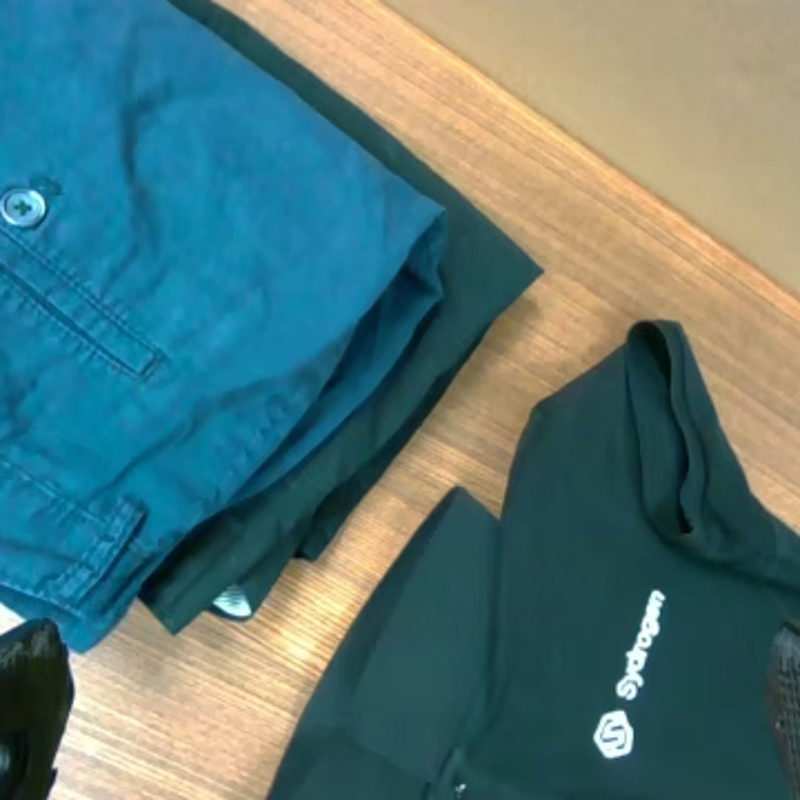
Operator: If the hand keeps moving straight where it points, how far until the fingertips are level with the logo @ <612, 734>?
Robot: 20.1 centimetres
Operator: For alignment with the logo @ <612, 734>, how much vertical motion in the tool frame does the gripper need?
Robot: 26.4 centimetres down
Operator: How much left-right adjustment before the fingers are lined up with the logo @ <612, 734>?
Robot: 10.3 centimetres to the right
